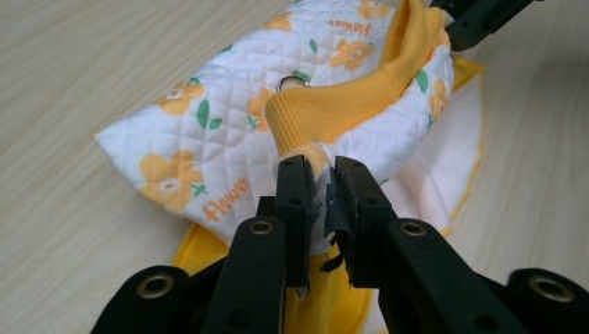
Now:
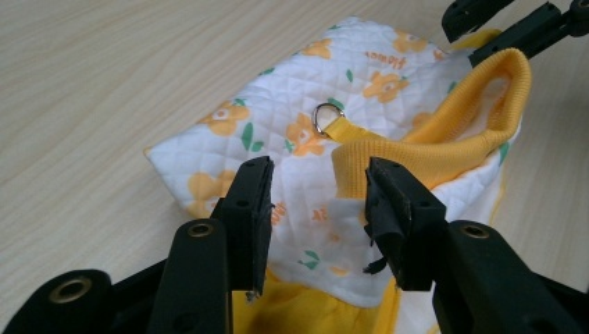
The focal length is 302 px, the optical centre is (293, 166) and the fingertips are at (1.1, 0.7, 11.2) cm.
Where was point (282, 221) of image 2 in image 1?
[243, 198]
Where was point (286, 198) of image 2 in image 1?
[250, 174]
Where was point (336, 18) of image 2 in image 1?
out of view
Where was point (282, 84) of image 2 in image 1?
[242, 60]
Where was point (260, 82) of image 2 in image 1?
[218, 60]
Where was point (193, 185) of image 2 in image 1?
[145, 167]
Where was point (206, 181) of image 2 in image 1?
[159, 162]
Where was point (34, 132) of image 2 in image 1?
out of view
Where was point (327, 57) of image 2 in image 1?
[287, 29]
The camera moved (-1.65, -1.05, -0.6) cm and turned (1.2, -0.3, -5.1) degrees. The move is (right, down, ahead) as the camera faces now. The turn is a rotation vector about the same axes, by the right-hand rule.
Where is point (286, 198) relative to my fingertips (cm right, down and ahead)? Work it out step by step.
Same point in image 1: (250, 174)
Lens distortion: small
With the camera's turn undone = (250, 174) rotated by (-1.2, 0.3, 5.1) degrees = (251, 177)
Disparity in x = 251 - 286 = -35 px
Pixels from centre = 251 - 293 = -42 px
Depth = (focal length * move right - pixels from centre * move ahead) / disparity = (302 * (-1.65) - (-42) * (-0.6)) / (-35) = (-498.3 - 25.2) / (-35) = -523.5 / (-35) = 15.0 cm
Right of the camera = (x - centre x) * depth / focal length = (286 - 293) * 15.0 / 302 = -0.3 cm
Down from the camera = (y - centre y) * depth / focal length = (198 - 166) * 15.0 / 302 = 1.6 cm
From the fingertips = (right, down, depth) - fingertips = (-0.3, 1.6, 15.0) - (1.1, 0.7, 11.2) = (-1.4, 0.9, 3.8) cm
Between the fingers? no
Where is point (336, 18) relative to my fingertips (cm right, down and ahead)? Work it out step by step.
Same point in image 1: out of view, so can't triangulate
Depth ≈ 26.9 cm
Right of the camera = (x - centre x) * depth / focal length = (336 - 293) * 26.9 / 302 = 3.8 cm
Down from the camera = (y - centre y) * depth / focal length = (18 - 166) * 26.9 / 302 = -13.2 cm
From the fingertips = (right, down, depth) - fingertips = (3.8, -13.2, 26.9) - (1.1, 0.7, 11.2) = (2.7, -13.9, 15.7) cm
Between the fingers? no
